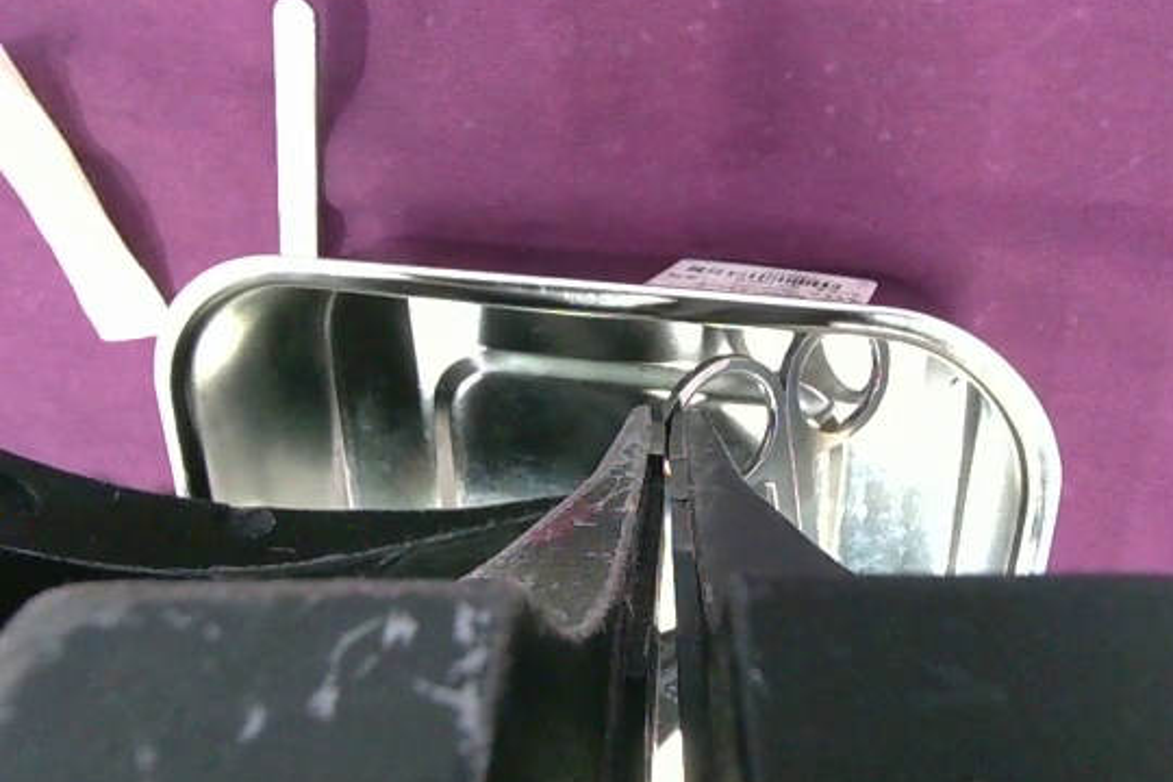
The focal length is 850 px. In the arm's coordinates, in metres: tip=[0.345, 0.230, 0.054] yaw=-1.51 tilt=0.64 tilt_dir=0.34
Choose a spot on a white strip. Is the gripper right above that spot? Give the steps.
White strip: pixel (114, 287)
Spot straight below the gripper: (707, 365)
Error right in the image ≈ -0.144 m
Error up in the image ≈ 0.010 m
Image right, in the arm's axes = (cos(yaw), sin(yaw)) = (cos(-1.51), sin(-1.51)) = (0.061, -0.998)
Image up, in the arm's axes = (-sin(yaw), cos(yaw)) = (0.998, 0.061)
Move = error right · image right + error up · image up = -0.144 · (0.061, -0.998) + 0.010 · (0.998, 0.061) = (0.001, 0.144) m
New position = tip + move = (0.345, 0.230) + (0.001, 0.144) = (0.346, 0.374) m
Distance to move = √(0.001² + 0.144²) = 0.144 m
Lined up (within 0.02 m)? 0.144 ≥ 0.02, so no
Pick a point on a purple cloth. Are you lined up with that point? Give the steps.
Purple cloth: pixel (1026, 53)
Spot straight below the gripper: (707, 365)
Error right in the image ≈ 0.058 m
Error up in the image ≈ 0.065 m
Image right, in the arm's axes = (cos(yaw), sin(yaw)) = (cos(-1.51), sin(-1.51)) = (0.061, -0.998)
Image up, in the arm's axes = (-sin(yaw), cos(yaw)) = (0.998, 0.061)
Move = error right · image right + error up · image up = 0.058 · (0.061, -0.998) + 0.065 · (0.998, 0.061) = (0.068, -0.054) m
New position = tip + move = (0.345, 0.230) + (0.068, -0.054) = (0.413, 0.176) m
Distance to move = √(0.068² + (-0.054)²) = 0.087 m
Lined up (within 0.02 m)? 0.087 ≥ 0.02, so no
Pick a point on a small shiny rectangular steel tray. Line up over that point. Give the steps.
Small shiny rectangular steel tray: pixel (320, 381)
Spot straight below the gripper: (707, 365)
Error right in the image ≈ -0.091 m
Error up in the image ≈ -0.010 m
Image right, in the arm's axes = (cos(yaw), sin(yaw)) = (cos(-1.51), sin(-1.51)) = (0.061, -0.998)
Image up, in the arm's axes = (-sin(yaw), cos(yaw)) = (0.998, 0.061)
Move = error right · image right + error up · image up = -0.091 · (0.061, -0.998) + (-0.010) · (0.998, 0.061) = (-0.016, 0.090) m
New position = tip + move = (0.345, 0.230) + (-0.016, 0.090) = (0.329, 0.320) m
Distance to move = √((-0.016)² + 0.090²) = 0.091 m
Lined up before moving (within 0.02 m)? 0.091 ≥ 0.02, so no
